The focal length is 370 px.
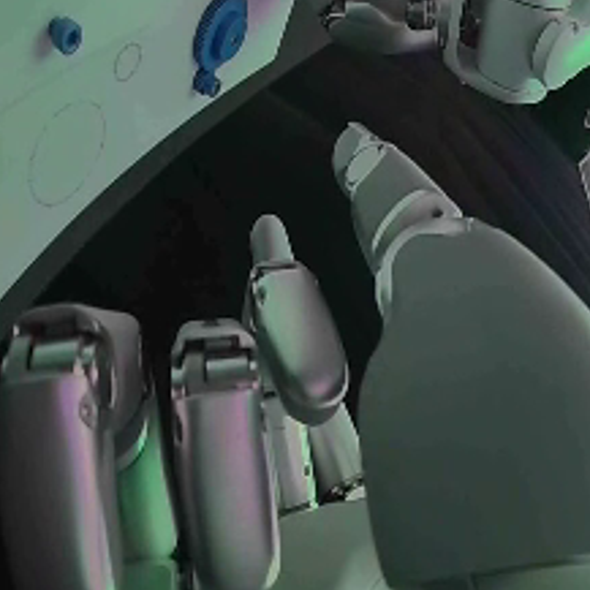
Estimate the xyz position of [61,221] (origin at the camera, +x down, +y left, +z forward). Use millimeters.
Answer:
(-41, 172, 243)

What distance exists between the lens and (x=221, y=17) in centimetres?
26.5

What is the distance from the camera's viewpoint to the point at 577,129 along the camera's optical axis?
7.002 ft

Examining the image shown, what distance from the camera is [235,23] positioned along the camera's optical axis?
27.7 centimetres

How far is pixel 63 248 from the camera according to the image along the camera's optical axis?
0.27m

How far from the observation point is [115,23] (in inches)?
7.31

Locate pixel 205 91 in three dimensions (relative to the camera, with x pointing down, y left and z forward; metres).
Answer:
(-0.142, 0.084, 0.306)

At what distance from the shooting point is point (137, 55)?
0.731 ft

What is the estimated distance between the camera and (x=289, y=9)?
380 millimetres

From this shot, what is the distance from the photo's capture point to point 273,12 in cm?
35.4

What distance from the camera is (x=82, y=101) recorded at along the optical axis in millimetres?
203
